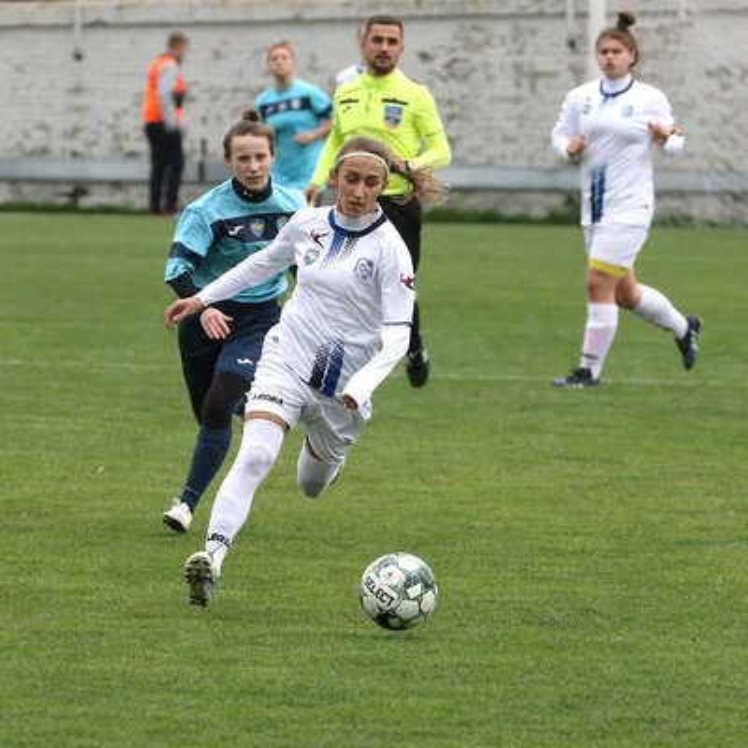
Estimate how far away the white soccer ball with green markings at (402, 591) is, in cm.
1491.4
